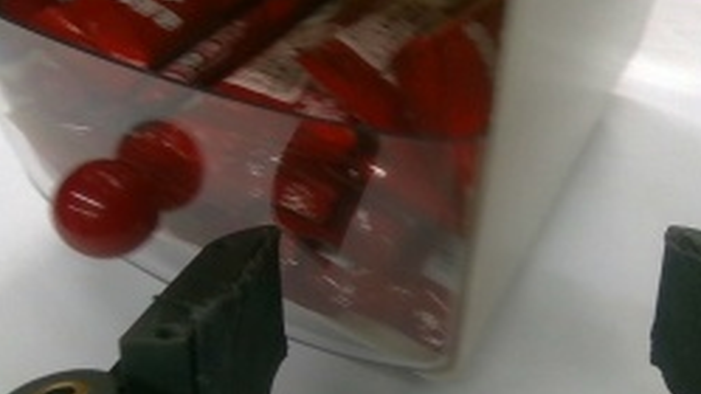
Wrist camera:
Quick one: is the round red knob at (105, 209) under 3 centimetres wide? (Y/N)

Y

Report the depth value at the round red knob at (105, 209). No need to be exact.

~10 centimetres

